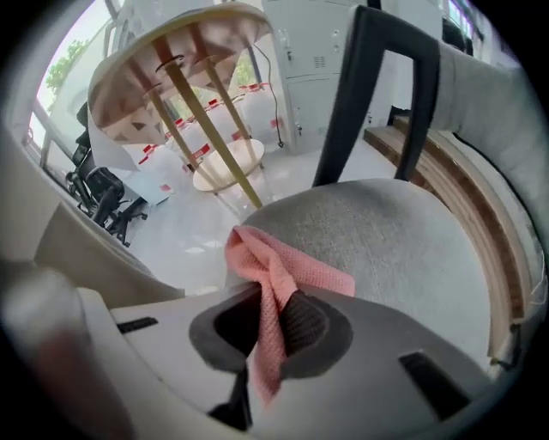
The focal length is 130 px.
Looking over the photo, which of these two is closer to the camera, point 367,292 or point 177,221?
point 367,292

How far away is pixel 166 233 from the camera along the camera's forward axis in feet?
2.87

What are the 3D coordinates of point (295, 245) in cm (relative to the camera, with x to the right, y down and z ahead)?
(2.1, 2.5, 12.2)

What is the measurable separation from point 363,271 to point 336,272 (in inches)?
0.95

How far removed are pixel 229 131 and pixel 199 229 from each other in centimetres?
74.4

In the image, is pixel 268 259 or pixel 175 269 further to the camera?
pixel 175 269

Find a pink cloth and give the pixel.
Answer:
(275, 279)

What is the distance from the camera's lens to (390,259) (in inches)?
3.73

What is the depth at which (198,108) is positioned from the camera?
0.850 feet

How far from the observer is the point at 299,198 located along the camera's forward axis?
0.508 ft

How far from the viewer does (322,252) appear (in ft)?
0.37

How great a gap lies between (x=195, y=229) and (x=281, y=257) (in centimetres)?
90.4

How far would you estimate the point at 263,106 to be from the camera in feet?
2.38

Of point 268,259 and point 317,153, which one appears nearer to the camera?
point 268,259

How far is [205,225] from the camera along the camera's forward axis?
2.669 ft

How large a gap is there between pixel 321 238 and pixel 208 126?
1.320 feet

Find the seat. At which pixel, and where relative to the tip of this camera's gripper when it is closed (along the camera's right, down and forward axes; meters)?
(387, 250), offset (0.116, -0.023, -0.007)

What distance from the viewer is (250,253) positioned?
11.2 cm

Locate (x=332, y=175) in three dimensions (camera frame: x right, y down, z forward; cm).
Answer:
(8.1, -6.0, 16.5)
